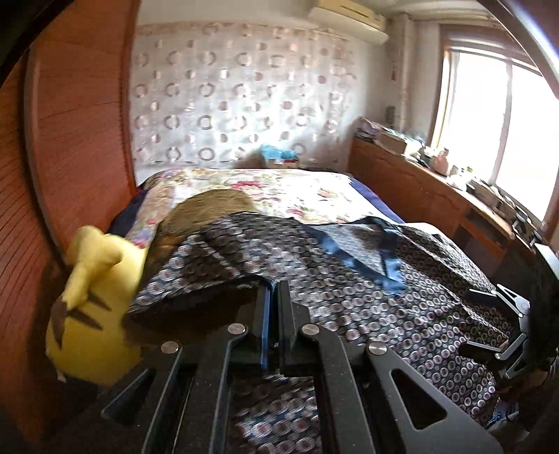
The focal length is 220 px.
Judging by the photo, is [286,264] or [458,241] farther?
[458,241]

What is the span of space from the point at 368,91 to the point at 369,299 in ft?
7.479

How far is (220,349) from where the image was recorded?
6.6cm

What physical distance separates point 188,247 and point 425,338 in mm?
328

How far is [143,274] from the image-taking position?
0.223m

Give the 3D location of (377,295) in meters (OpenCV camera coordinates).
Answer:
(0.150, 0.085, 0.278)

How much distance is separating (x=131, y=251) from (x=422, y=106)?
2.378 m

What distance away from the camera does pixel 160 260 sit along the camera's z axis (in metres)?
0.234

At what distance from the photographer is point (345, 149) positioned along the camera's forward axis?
2035 millimetres

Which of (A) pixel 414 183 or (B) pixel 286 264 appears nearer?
(B) pixel 286 264

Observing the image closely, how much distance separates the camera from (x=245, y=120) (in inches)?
66.22

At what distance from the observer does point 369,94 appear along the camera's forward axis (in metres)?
1.724

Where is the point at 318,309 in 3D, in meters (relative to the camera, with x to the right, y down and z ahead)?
(0.055, 0.089, 0.249)

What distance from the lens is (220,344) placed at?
0.226 ft

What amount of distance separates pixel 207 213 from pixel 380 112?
2375 millimetres

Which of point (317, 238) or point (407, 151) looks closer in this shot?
point (317, 238)

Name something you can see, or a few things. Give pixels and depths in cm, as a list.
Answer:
- bedspread [279, 192]: 108.9 cm
- plush toy [91, 300]: 28.8 cm

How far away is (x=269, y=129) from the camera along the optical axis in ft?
5.848
